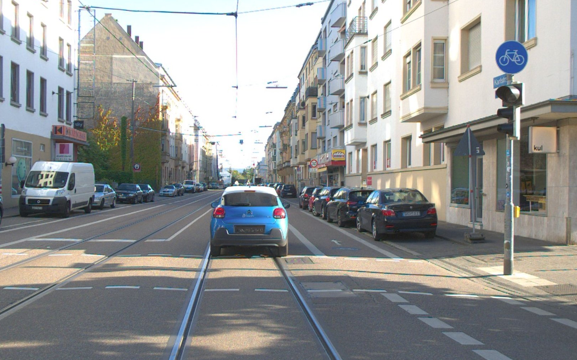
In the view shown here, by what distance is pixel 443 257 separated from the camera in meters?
13.2

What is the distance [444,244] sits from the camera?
50.9 feet

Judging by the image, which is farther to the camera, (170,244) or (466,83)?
(466,83)

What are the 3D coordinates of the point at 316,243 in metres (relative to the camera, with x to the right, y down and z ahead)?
(0.75, 1.64, 15.70)

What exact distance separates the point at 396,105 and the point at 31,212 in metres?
18.5

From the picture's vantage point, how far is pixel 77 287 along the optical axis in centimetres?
859

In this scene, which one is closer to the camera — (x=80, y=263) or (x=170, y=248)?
(x=80, y=263)

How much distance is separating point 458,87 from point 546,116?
299 inches

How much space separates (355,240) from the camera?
17.0 meters

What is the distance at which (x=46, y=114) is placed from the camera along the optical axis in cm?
3430

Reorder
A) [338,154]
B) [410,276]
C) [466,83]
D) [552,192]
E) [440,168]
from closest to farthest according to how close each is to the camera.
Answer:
[410,276] → [552,192] → [466,83] → [440,168] → [338,154]

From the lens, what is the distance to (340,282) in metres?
9.22

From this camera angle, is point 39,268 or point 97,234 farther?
point 97,234

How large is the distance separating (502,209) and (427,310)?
11.5 m

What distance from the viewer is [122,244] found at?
14.6 meters

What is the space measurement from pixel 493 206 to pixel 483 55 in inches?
207

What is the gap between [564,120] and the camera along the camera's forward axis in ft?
47.5

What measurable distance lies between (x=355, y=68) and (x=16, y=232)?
25.2 metres

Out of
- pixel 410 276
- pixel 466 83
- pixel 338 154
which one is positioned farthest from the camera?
pixel 338 154

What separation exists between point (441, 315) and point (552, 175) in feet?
31.2

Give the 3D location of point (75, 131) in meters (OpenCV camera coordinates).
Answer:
(-14.12, -3.06, 37.83)

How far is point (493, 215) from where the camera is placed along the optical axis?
18.4m

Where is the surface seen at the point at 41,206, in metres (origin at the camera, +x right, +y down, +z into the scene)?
(-10.75, 1.08, 24.90)
